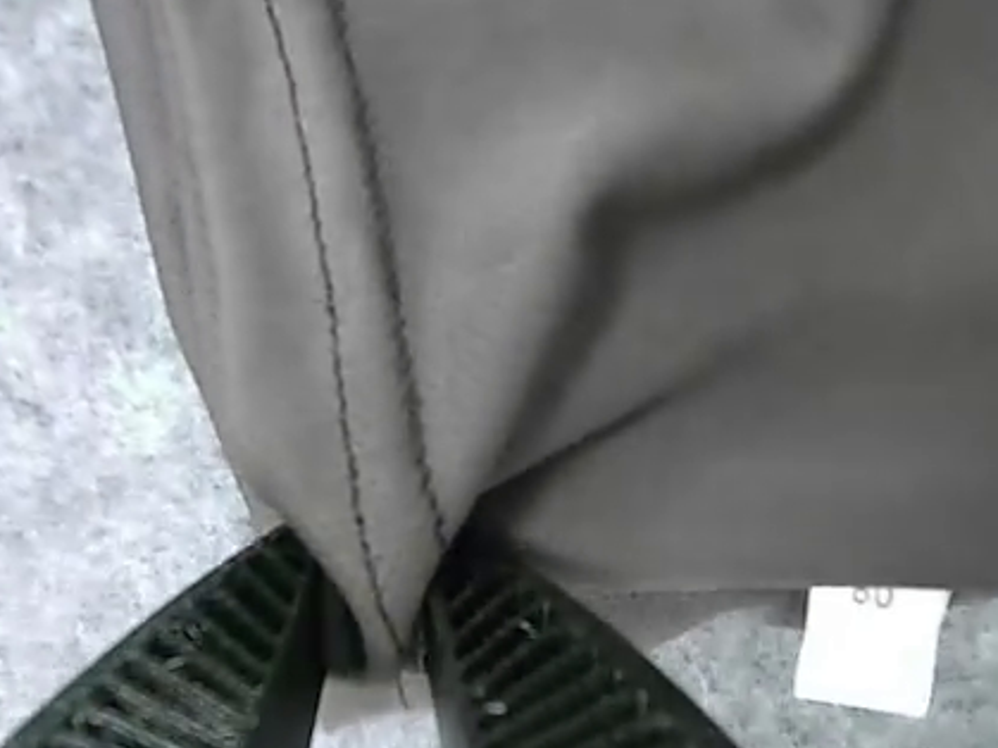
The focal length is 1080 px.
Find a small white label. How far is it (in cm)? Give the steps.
Position in the image: (875, 646)
Opposite edges: (803, 634), (937, 656)
Span in the image = sqrt((937 - 803)**2 + (656 - 634)**2) = 136 px
True span ~ 1.9 cm
Depth = focal length * true span / span in the image = 1080 * 1.9 / 136 = 15.1 cm
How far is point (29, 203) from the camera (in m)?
0.14
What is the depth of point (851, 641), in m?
0.15
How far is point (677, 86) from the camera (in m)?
0.12
